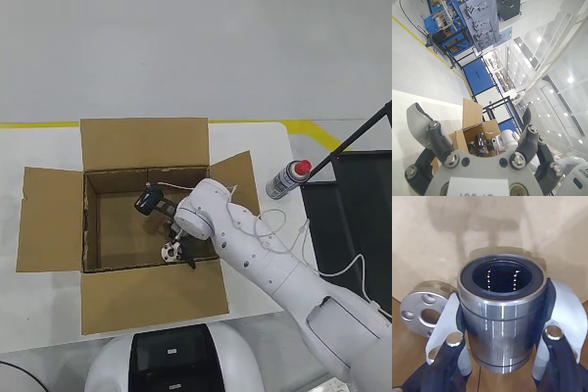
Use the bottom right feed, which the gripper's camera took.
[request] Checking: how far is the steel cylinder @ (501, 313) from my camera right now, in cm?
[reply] Somewhere near 9.0 cm.
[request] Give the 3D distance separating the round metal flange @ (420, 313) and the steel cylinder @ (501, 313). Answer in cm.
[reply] Somewhere around 9.8 cm.
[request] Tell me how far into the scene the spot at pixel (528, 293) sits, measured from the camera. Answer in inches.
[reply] Its depth is about 3.6 in.
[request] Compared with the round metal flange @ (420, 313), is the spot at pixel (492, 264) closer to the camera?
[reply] Yes
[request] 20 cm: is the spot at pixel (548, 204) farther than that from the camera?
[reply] No
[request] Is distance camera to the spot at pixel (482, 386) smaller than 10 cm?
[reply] No
